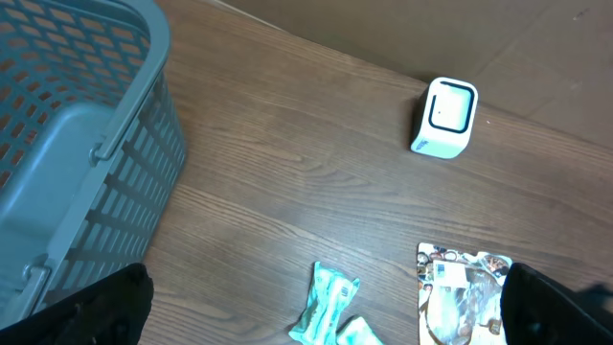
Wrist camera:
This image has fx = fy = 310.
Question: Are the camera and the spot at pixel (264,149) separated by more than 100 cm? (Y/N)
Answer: N

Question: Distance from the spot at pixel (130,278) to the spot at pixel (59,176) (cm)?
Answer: 55.9 cm

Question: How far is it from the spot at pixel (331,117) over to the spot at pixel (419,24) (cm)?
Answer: 22.2 cm

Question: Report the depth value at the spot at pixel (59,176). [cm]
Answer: 51.0 cm

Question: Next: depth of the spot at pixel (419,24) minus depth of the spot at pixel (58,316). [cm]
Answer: 47.9 cm

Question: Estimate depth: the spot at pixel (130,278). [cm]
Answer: 8.6 cm

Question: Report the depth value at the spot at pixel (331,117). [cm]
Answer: 60.2 cm

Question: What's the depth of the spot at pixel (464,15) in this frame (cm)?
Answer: 49.9 cm

